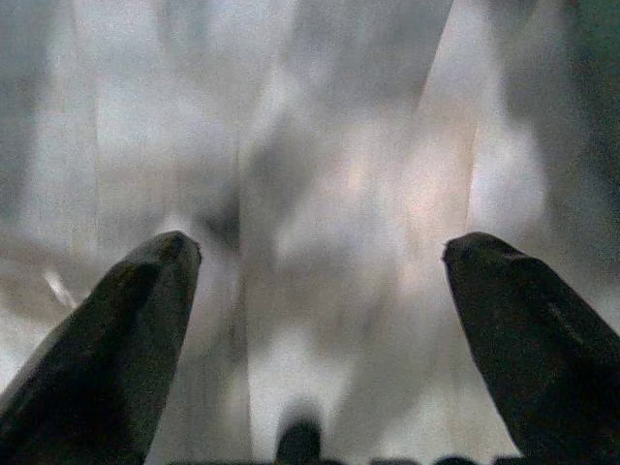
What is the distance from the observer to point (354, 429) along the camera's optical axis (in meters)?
0.62

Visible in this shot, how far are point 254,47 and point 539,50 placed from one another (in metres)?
0.61

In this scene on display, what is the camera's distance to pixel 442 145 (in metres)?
0.73

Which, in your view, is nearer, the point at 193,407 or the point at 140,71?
the point at 193,407

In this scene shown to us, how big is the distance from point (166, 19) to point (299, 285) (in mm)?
623

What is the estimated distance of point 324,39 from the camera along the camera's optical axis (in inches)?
31.06

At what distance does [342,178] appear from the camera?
0.72m

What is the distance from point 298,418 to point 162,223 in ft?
1.34

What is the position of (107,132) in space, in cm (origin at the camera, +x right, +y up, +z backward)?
(-40.0, 18.5, -75.9)

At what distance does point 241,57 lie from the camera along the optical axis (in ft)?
2.57

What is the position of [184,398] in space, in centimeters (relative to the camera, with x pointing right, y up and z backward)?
(-20.8, -28.2, -63.4)

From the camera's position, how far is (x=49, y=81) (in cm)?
81.4

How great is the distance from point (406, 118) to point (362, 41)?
189 mm

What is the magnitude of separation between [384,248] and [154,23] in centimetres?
66.6

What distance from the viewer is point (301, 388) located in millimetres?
634

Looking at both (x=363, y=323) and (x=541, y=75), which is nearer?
(x=363, y=323)

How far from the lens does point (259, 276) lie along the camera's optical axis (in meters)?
0.68

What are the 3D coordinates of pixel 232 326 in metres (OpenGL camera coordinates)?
(-0.133, -0.170, -0.659)

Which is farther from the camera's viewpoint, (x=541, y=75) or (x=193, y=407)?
(x=541, y=75)

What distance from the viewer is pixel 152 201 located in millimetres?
717

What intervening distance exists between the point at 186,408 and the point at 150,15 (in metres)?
0.78
